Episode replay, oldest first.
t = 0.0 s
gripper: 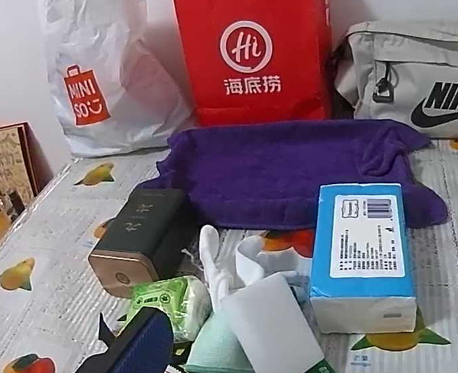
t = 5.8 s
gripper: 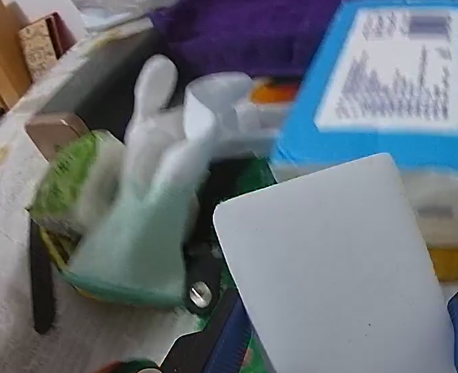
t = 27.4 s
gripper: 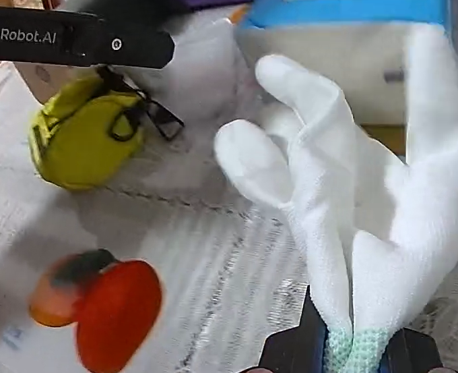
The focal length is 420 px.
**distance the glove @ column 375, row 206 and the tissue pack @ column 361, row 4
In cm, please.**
approx. 8.7 cm

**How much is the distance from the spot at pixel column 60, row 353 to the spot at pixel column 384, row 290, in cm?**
approx. 14.0 cm

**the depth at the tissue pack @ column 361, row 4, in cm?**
approx. 14.7 cm

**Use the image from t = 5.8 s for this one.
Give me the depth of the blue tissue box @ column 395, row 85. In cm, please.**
approx. 17.6 cm

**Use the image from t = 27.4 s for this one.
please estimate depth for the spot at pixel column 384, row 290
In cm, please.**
approx. 9.3 cm

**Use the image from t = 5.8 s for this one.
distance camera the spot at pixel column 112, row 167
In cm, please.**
approx. 22.2 cm

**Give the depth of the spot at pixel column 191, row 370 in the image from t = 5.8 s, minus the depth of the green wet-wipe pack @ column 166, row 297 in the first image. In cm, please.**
-27.0 cm

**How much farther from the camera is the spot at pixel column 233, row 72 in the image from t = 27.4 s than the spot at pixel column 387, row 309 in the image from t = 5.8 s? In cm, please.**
15.5 cm

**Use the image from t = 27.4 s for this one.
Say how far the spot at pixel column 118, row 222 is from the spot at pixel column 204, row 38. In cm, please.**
approx. 16.7 cm

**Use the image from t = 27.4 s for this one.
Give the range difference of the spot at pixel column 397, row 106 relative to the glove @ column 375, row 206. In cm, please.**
approx. 5.5 cm

